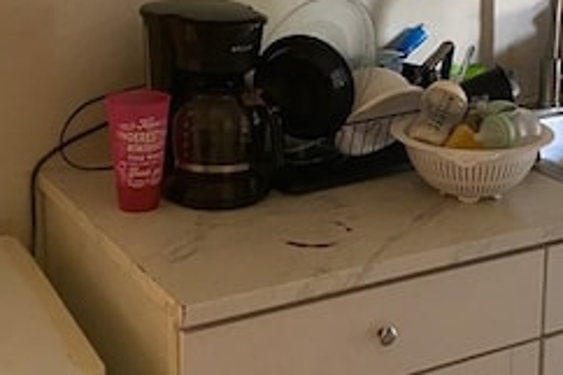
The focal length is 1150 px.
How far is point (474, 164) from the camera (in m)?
1.767
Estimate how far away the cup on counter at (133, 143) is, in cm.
166.1
